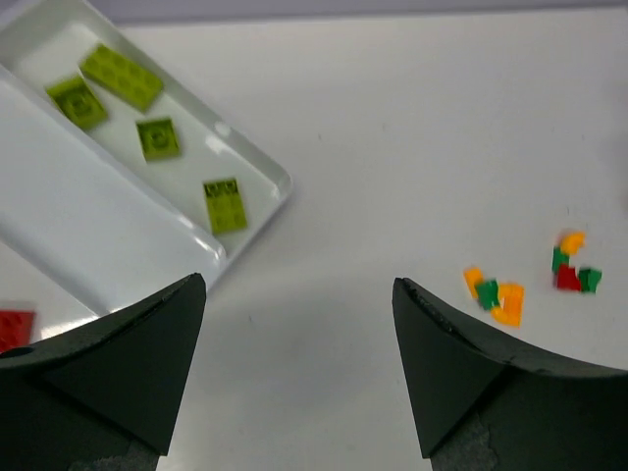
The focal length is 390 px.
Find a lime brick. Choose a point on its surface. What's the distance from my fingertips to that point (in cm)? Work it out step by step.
Where the fingertips would meet: pixel (297, 283), depth ~ 14.9 cm
Lime brick: pixel (228, 216), depth ~ 35.1 cm
Forward = object depth - fingertip depth = 35.1 - 14.9 = 20.2 cm
Right of the fingertips ~ -7.1 cm
Down from the fingertips ~ -3.7 cm
Straight-line distance = sqrt(forward**2 + right**2 + down**2) = sqrt(20.2**2 + (-7.1)**2 + (-3.7)**2) = 21.7 cm
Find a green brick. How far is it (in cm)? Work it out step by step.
Location: (105, 66)
Edge pixels: (88, 55), (155, 97)
Span in the image = sqrt((155 - 88)**2 + (97 - 55)**2) = 79 px
True span ~ 6.8 cm
Distance = focal length * true span / span in the image = 390 * 6.8 / 79 = 33.6 cm
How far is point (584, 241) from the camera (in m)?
0.499
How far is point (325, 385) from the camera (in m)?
0.367
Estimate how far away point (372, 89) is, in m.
0.448
